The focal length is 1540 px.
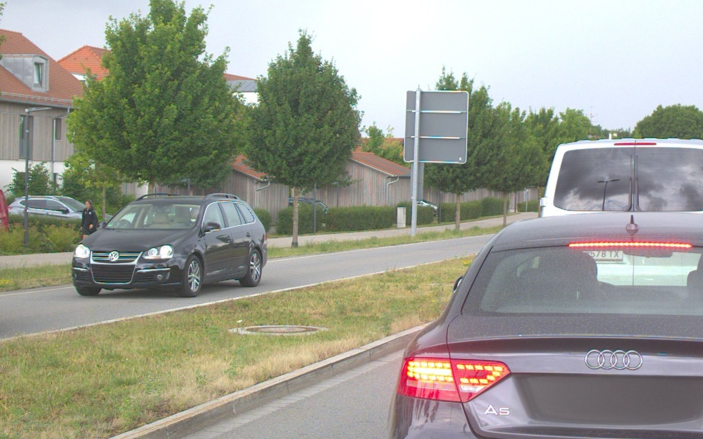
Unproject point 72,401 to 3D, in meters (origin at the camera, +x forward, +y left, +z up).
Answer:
(10.26, 1.86, -1.21)

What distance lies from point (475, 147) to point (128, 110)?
24.8 meters

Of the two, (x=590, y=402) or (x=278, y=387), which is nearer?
(x=590, y=402)

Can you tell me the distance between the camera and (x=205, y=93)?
125 feet

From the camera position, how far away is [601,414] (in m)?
5.11

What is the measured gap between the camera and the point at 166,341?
1475cm

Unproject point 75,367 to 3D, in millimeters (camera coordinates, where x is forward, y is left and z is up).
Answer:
(12131, 2179, -1163)

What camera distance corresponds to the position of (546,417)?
4.98 meters

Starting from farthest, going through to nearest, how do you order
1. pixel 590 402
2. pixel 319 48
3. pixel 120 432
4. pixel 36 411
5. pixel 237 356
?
pixel 319 48, pixel 237 356, pixel 36 411, pixel 120 432, pixel 590 402

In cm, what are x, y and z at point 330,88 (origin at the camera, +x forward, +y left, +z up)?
(4971, 67, 420)

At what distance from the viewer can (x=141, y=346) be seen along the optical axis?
14.1 m

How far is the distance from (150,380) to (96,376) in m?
0.51

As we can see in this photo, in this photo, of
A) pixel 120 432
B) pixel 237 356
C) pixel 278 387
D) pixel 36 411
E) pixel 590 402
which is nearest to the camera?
pixel 590 402

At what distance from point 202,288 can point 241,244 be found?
4.50 ft

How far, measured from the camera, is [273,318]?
1727cm

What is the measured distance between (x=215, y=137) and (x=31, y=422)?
1142 inches

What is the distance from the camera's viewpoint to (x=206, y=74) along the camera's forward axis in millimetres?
38435

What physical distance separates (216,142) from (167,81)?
1.92 m

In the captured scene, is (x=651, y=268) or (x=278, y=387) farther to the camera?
(x=278, y=387)

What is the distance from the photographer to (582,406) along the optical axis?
5.12 m

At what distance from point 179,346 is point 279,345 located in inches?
41.7

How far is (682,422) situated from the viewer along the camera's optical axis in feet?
16.9

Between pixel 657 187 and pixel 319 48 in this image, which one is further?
pixel 319 48
